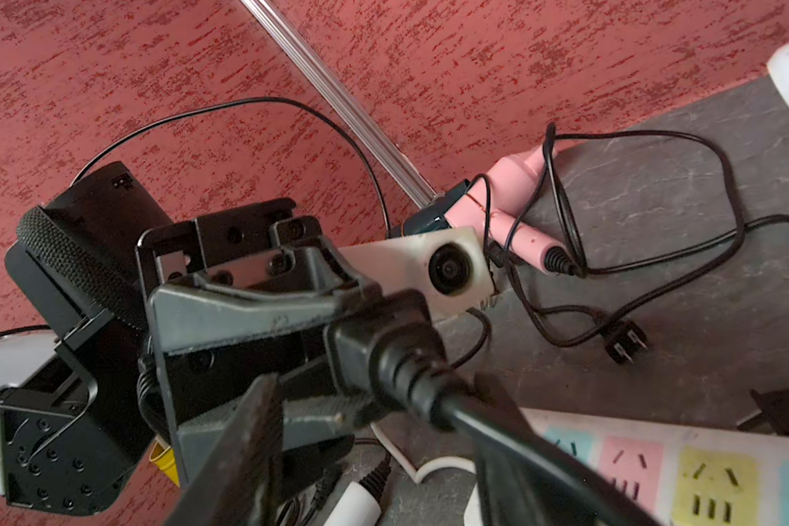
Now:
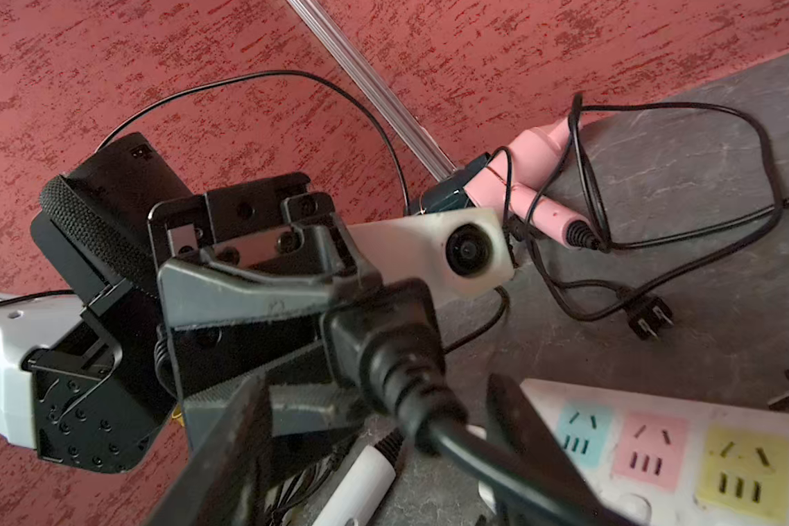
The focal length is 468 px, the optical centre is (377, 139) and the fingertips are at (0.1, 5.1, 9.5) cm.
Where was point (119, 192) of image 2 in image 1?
[99, 222]
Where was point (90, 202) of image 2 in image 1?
[70, 233]
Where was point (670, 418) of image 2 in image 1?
[645, 442]
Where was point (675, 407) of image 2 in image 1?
[650, 431]
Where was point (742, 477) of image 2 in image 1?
[714, 498]
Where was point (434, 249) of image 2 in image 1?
[418, 268]
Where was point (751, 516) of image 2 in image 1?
out of view
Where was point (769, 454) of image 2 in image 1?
[737, 474]
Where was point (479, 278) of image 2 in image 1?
[461, 295]
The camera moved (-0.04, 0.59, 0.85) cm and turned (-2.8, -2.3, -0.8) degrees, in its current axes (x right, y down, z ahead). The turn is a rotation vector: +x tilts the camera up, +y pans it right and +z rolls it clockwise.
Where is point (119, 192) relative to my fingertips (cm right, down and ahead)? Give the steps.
Same point in image 1: (99, 222)
Lens distortion: small, but non-square pixels can throw off triangulation
Estimated depth ≈ 22.5 cm
Right of the camera = (x − centre x) × depth ÷ focal length = (119 − 377) × 22.5 ÷ 468 = -12.4 cm
Down from the camera = (y − centre y) × depth ÷ focal length = (192 − 139) × 22.5 ÷ 468 = 2.5 cm
From the fingertips = (right, down, depth) − fingertips = (-12.4, 2.5, 22.5) − (0.1, 5.1, 9.5) = (-12.5, -2.6, 13.0) cm
Would closing now pinch that exact spot? no
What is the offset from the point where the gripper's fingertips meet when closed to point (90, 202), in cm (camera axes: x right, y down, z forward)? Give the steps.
Same point in image 1: (70, 233)
Lens distortion: small, but non-square pixels can throw off triangulation
Estimated depth ≈ 22.2 cm
Right of the camera ≈ -13.6 cm
Down from the camera ≈ 2.8 cm
From the fingertips = (right, down, depth) − fingertips = (-13.6, 2.8, 22.2) − (0.1, 5.1, 9.5) = (-13.7, -2.3, 12.7) cm
Would closing now pinch that exact spot? no
